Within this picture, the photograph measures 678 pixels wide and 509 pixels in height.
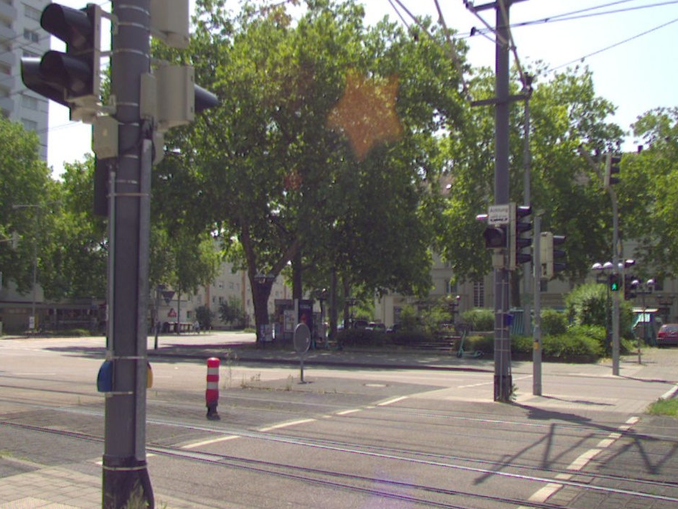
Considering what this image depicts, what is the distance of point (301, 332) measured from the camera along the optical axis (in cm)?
1612

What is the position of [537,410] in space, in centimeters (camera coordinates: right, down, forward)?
(316, 243, 1164)

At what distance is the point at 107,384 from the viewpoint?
54.2 ft

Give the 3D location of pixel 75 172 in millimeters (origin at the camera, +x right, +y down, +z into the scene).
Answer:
(-14062, -4241, 37562)

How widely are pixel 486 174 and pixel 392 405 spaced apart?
49681 millimetres

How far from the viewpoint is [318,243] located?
1256 inches

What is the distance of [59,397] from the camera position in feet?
44.2

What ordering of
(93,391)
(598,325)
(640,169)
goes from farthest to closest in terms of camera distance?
1. (640,169)
2. (598,325)
3. (93,391)

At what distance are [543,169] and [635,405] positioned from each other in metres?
47.5

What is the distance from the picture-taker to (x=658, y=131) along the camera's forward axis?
5988 cm

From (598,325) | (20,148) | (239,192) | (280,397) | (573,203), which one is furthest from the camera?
(20,148)

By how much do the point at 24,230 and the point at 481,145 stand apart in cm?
4014

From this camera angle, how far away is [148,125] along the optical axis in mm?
4538

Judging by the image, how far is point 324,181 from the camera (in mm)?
35545

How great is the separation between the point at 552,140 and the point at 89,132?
58453 mm

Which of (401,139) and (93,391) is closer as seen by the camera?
(93,391)

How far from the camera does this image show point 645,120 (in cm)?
5785

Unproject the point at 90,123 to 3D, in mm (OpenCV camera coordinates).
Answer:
(-1549, -789, 4392)

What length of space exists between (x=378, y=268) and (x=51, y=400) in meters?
25.4

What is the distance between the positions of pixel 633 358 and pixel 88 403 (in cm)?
2583

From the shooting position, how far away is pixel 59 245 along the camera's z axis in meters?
64.3

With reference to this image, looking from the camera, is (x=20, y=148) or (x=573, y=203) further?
(x=20, y=148)

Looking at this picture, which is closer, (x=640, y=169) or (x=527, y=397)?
(x=527, y=397)
